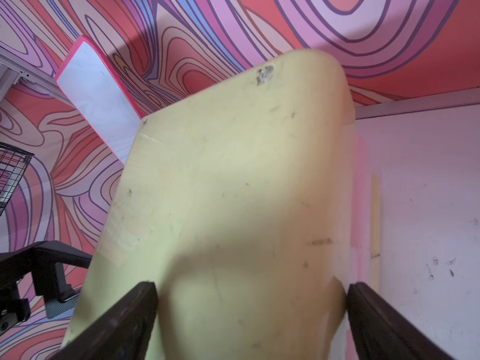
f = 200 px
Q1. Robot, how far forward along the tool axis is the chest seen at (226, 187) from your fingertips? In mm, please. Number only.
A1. 26

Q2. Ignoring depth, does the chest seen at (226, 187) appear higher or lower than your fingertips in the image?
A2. higher

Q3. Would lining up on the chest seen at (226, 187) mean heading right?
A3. no

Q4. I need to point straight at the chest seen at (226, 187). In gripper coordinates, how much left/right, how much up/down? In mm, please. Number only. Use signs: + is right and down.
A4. [-16, -40]

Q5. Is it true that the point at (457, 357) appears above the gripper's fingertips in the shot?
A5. no

